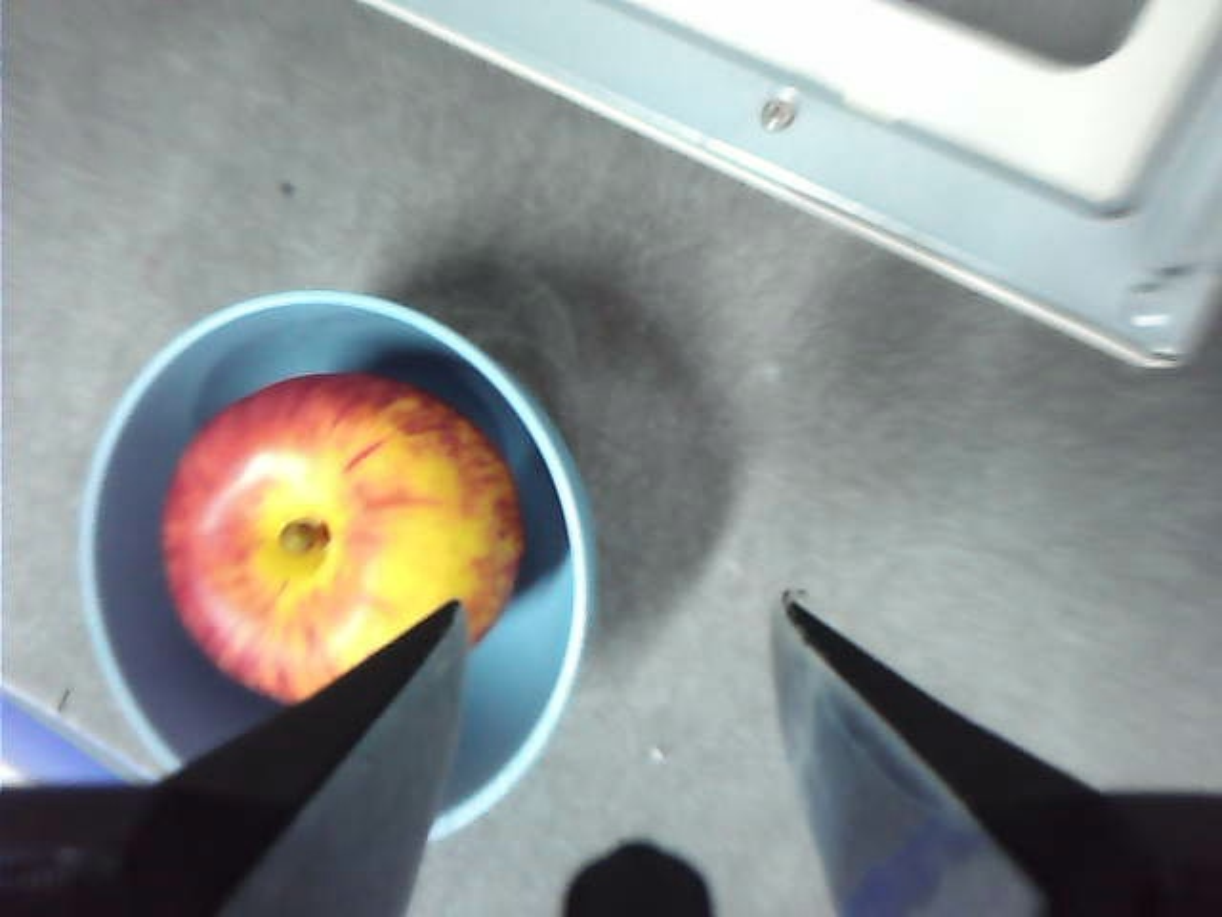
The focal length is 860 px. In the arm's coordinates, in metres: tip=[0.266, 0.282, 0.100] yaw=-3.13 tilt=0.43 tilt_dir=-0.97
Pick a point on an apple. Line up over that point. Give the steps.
Apple: pixel (342, 532)
Spot straight below the gripper: (709, 549)
Gap right in the image: about -0.066 m
Gap up in the image: about 0.009 m
Image right, in the arm's axes = (cos(yaw), sin(yaw)) = (cos(-3.13), sin(-3.13)) = (-1.000, -0.012)
Image up, in the arm's axes = (-sin(yaw), cos(yaw)) = (0.012, -1.000)
Move = gap right * image right + gap up * image up = -0.066 * (-1.000, -0.012) + 0.009 * (0.012, -1.000) = (0.066, -0.008) m
New position = tip + move = (0.266, 0.282) + (0.066, -0.008) = (0.332, 0.274) m
Length of the move = sqrt(0.066^2 + (-0.008)^2) = 0.066 m
Lined up to begin with (within 0.02 m)? 0.066 >= 0.02, so no
